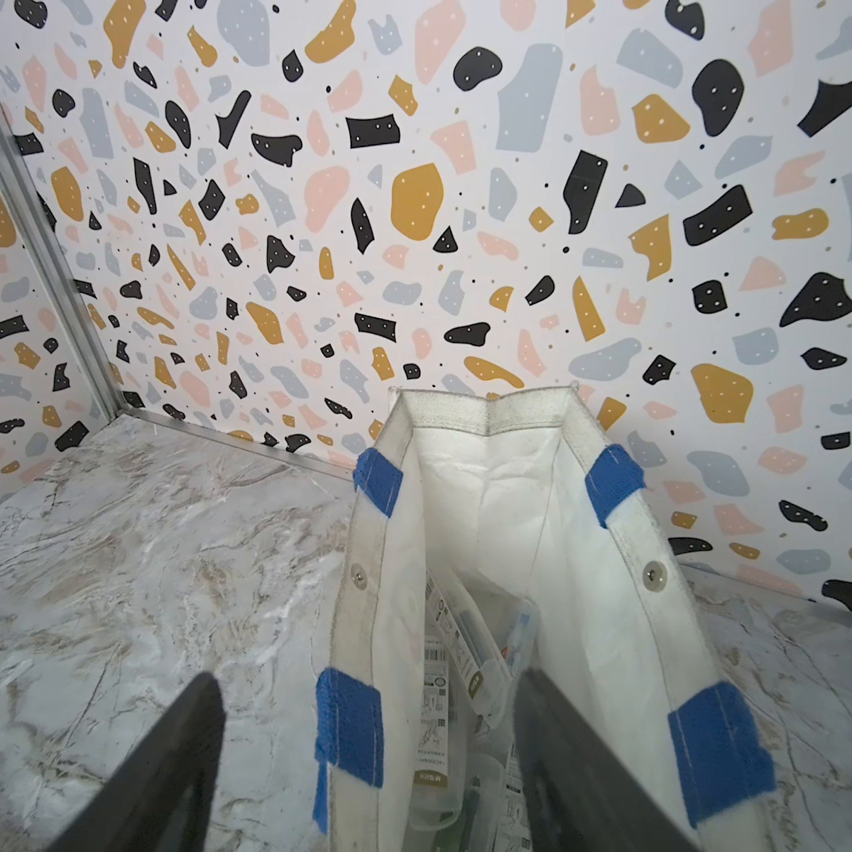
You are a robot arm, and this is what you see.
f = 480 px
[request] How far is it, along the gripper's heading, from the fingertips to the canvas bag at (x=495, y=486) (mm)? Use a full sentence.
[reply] For the fingertips to be even with the canvas bag at (x=495, y=486), the arm must advance 267 mm.
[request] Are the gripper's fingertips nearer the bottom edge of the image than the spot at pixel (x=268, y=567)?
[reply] Yes.
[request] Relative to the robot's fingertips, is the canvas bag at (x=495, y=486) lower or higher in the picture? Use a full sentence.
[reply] In the picture, the canvas bag at (x=495, y=486) appears higher than the robot's fingertips.
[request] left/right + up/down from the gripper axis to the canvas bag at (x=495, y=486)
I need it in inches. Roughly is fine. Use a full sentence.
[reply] In the tool frame, pointing the fingers straight at the canvas bag at (x=495, y=486) calls for a shift of 4 in right and 5 in down.
